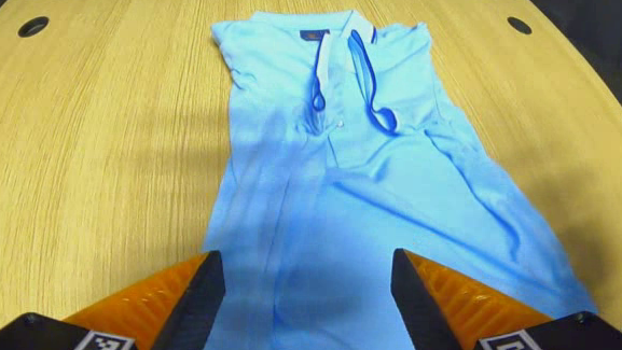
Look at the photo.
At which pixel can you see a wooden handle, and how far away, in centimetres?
No wooden handle visible
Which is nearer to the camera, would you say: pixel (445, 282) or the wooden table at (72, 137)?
Pixel (445, 282)
